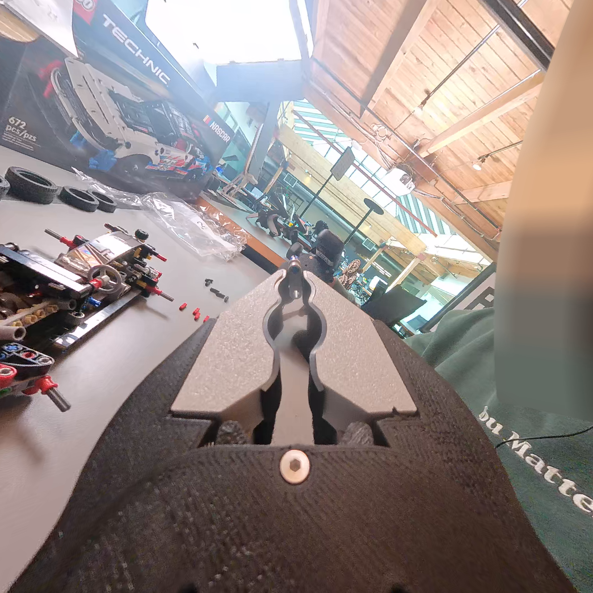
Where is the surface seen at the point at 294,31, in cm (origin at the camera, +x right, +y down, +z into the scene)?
(-0.5, -53.3, 50.0)

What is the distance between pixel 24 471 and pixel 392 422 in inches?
6.91

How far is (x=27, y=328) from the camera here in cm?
16.1

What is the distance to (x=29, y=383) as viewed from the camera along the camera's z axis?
0.450 ft

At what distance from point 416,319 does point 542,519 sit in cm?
452.6

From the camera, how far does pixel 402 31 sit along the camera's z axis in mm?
2942

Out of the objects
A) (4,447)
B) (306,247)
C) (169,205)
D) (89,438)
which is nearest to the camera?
(4,447)

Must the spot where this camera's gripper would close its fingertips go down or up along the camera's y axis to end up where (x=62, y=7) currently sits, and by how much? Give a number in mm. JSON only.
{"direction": "up", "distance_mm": 310}

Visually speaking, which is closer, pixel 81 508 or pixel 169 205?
pixel 81 508

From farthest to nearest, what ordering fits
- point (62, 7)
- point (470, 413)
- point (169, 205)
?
1. point (169, 205)
2. point (62, 7)
3. point (470, 413)

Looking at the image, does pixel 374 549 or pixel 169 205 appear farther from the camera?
pixel 169 205

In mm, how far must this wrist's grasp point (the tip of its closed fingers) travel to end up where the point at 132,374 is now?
160

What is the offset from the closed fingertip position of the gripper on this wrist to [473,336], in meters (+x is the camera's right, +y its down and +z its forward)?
(0.270, 0.076, 0.228)

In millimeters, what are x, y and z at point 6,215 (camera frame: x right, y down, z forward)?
(-297, -83, 255)

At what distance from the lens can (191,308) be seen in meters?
0.336

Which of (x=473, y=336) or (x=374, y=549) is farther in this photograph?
(x=473, y=336)

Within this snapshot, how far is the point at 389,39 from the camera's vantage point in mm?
3146

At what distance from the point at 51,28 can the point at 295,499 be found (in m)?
0.477

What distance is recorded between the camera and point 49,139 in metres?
0.400

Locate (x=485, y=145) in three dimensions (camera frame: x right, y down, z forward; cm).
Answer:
(272.3, -217.2, 358.1)

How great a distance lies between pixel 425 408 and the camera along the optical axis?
65mm

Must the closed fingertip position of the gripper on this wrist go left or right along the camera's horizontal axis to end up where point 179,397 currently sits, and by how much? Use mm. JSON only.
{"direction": "left", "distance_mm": 32}

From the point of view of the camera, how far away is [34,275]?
15.7cm

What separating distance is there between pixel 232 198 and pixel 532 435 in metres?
1.500

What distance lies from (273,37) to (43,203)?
1.788 ft

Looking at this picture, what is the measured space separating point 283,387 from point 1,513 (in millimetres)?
243

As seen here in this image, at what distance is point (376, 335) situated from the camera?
89mm
